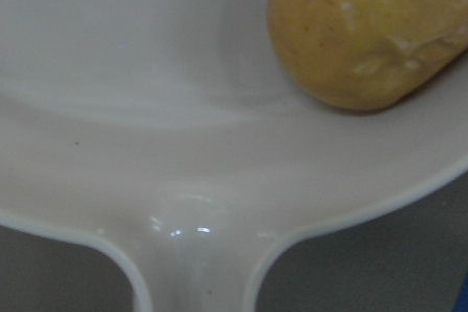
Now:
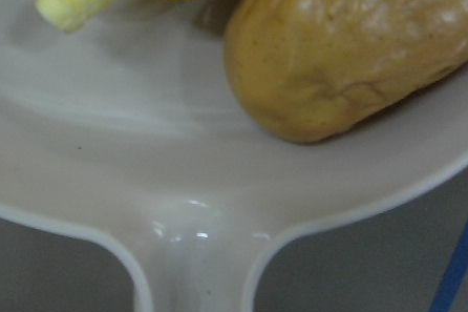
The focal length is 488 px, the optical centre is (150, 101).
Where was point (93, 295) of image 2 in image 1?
[86, 299]
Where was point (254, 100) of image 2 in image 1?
moved
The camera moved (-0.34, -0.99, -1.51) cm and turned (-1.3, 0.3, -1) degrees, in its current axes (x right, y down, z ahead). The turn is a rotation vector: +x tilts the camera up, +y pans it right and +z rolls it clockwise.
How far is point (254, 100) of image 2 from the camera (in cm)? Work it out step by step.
Same point in image 1: it moved, so can't triangulate
Estimated depth ≈ 15.4 cm
